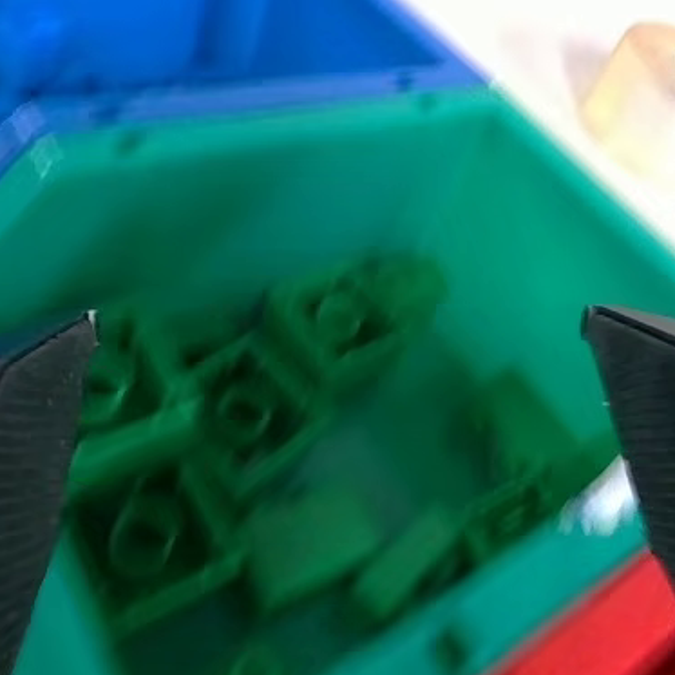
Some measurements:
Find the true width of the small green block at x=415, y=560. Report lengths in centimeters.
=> The estimated width of the small green block at x=415, y=560 is 1.2 cm.
